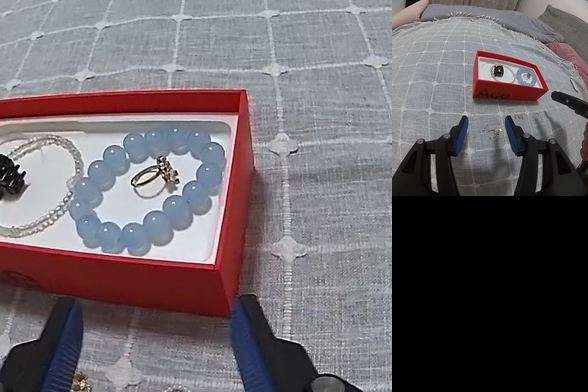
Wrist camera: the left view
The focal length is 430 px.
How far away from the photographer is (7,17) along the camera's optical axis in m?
0.418

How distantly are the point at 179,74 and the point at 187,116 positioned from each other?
0.097 metres

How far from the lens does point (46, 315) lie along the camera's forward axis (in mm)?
212

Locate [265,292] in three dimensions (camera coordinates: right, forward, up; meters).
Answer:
(0.033, 0.197, -0.045)

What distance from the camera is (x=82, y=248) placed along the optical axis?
18.9 centimetres

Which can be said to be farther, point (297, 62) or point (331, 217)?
point (297, 62)

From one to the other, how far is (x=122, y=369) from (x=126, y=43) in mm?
252

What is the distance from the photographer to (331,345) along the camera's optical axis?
0.176m

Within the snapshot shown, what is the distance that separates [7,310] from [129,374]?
0.082m

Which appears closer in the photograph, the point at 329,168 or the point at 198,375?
the point at 198,375

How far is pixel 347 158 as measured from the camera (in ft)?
0.759

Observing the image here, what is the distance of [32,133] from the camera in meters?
0.236

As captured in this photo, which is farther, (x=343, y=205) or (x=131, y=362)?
(x=343, y=205)

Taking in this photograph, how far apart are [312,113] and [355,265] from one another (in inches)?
4.03

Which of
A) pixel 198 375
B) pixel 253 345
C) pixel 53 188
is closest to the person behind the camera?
pixel 253 345

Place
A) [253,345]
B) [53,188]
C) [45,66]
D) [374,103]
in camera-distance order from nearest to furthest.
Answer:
[253,345], [53,188], [374,103], [45,66]

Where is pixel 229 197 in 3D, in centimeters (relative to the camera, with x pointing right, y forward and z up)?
(1.3, 16.7, -0.1)

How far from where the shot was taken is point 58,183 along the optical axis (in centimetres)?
21.2

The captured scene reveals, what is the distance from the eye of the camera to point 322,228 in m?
0.211

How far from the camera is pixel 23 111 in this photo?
23.3 cm

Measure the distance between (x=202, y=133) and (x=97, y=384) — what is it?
5.09 inches

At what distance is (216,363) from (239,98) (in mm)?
122

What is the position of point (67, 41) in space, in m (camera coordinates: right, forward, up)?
(-0.113, 0.354, 0.139)
